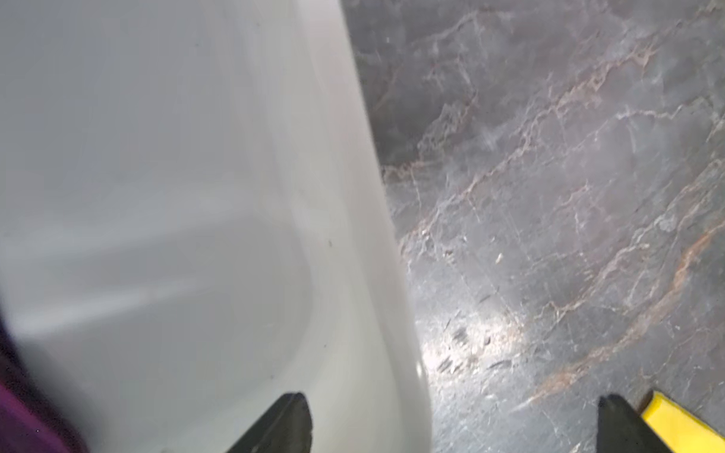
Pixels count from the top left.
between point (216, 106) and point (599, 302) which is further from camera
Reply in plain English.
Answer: Point (599, 302) is the more distant one.
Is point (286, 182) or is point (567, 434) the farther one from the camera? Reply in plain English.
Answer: That's point (567, 434).
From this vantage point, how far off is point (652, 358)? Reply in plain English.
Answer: Roughly 17.3 cm.
